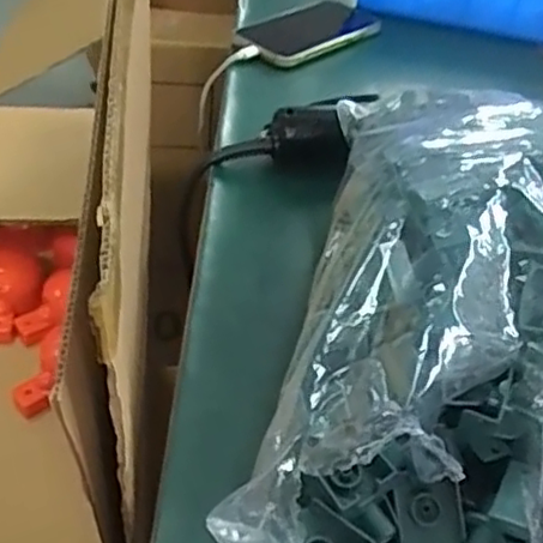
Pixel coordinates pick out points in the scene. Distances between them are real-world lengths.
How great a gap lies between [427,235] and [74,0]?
3.236 ft

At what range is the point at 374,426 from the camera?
0.862ft

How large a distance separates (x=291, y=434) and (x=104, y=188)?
119 mm

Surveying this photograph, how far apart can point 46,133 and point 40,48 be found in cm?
52.8

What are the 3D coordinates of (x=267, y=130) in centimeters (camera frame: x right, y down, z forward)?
(-0.3, -9.9, 52.4)

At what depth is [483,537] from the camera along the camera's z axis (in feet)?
1.033

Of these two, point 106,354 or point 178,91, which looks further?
point 178,91

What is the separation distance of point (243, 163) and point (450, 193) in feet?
0.708

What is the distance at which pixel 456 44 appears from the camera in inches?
29.72

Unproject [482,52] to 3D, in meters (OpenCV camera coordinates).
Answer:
(0.215, -0.224, 0.761)

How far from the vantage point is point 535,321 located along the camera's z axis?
0.317 metres

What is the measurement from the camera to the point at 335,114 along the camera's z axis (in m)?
0.518

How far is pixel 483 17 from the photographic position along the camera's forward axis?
743 millimetres

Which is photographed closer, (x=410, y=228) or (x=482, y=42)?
(x=410, y=228)

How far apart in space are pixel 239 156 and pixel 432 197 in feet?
0.700

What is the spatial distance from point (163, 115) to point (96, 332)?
2.208 ft

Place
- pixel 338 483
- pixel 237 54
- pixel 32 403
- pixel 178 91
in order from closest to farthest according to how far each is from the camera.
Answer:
pixel 338 483
pixel 32 403
pixel 237 54
pixel 178 91

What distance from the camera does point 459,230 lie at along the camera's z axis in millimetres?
340

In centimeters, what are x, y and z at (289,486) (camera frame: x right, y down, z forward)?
(0.6, 7.6, 27.2)

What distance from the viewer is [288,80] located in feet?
2.190

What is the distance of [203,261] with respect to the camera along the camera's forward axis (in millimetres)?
439

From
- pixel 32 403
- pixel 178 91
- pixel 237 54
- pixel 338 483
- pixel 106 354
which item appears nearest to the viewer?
pixel 106 354

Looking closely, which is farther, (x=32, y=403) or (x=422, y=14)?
(x=422, y=14)
